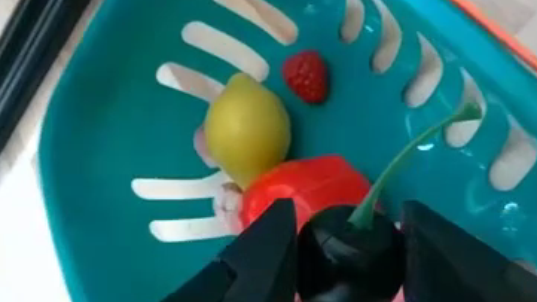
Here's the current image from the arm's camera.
Between the dark round toy cherry at (351, 261) and the red fruit at (305, 66), which is further from where the shot was taken?
The red fruit
Can you estimate how wide the red fruit at (305, 66) actually is?
2.2 cm
